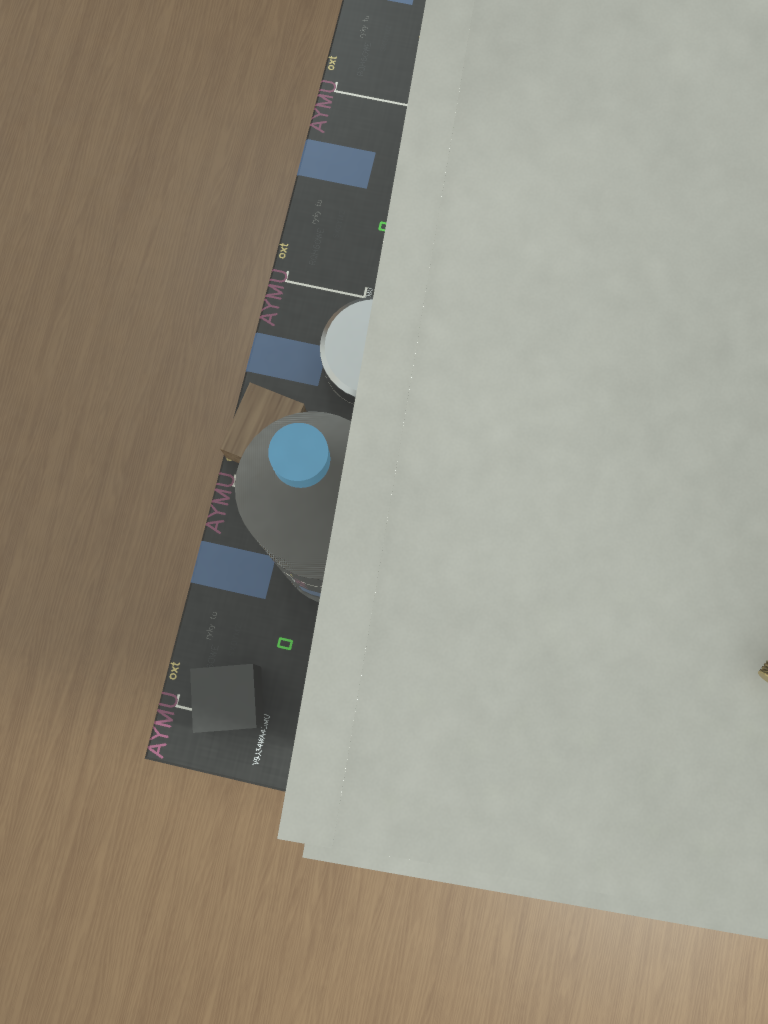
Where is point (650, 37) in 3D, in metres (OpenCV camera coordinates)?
(0.079, -0.140, 0.315)

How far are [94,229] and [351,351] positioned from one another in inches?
38.70

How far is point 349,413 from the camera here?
0.858 metres

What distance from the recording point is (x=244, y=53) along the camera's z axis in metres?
1.713

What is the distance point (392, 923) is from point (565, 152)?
4.357 ft

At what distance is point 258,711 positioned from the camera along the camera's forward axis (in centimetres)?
78.5

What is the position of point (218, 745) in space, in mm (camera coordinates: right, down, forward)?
(-126, 178, 810)

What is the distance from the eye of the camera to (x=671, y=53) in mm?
314

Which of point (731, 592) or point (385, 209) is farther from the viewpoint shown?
point (385, 209)

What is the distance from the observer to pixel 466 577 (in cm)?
28.6

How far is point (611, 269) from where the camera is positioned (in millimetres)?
302

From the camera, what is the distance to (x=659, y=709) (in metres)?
0.278

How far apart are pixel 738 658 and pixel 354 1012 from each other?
132.6cm

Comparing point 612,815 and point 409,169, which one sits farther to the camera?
point 409,169

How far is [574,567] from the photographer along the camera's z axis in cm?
28.6

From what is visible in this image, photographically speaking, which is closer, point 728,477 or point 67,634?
point 728,477

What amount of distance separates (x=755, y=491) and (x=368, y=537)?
106mm
